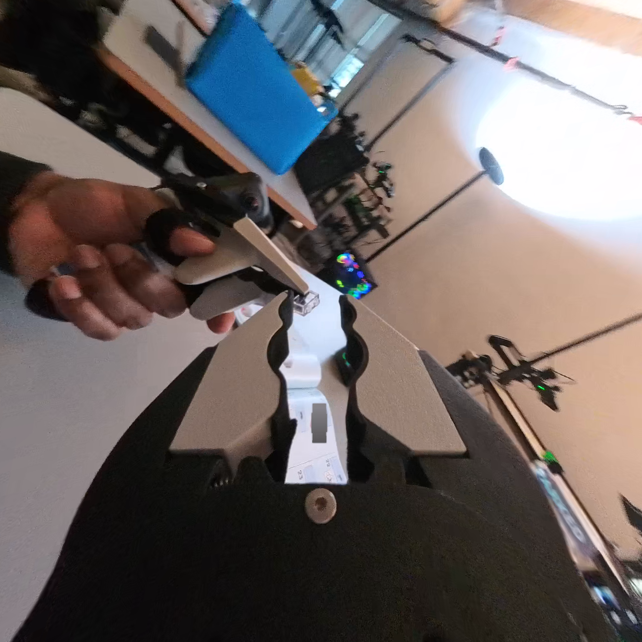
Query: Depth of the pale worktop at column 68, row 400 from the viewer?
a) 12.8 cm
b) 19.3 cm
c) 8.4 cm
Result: b
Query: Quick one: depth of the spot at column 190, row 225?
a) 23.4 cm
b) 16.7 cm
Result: b
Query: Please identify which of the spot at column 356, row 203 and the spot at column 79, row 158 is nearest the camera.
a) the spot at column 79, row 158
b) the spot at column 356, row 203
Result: a
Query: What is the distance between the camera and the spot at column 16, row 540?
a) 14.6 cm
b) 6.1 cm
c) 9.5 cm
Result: a
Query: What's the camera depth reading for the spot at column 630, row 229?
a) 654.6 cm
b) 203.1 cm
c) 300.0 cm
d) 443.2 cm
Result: b
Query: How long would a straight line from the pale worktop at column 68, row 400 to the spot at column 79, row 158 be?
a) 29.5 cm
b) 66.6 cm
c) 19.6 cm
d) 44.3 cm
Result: a
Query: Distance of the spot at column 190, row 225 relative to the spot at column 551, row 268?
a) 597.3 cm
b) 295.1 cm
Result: b
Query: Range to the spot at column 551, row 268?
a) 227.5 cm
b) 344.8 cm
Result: a
